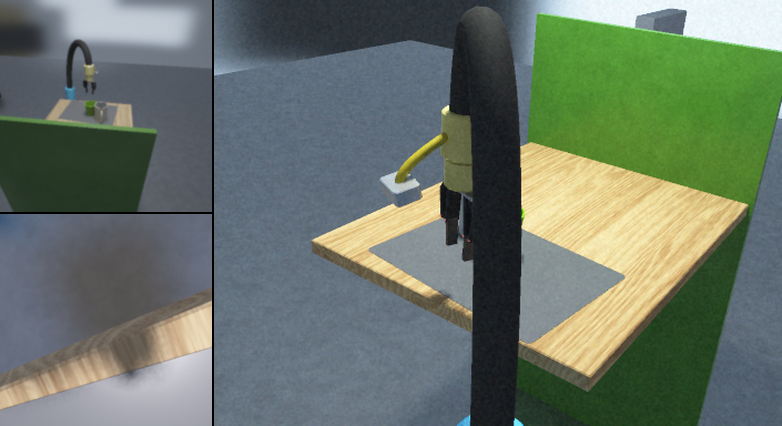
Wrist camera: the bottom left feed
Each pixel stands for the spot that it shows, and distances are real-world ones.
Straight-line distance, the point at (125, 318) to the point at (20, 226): 38.5 cm.
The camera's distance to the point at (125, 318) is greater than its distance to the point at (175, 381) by 87.5 cm.
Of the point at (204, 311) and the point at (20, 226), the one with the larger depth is the point at (20, 226).
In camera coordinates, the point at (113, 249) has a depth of 104.7 cm.
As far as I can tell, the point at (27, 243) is 103.0 cm from the camera.
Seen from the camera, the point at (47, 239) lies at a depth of 103.0 cm.
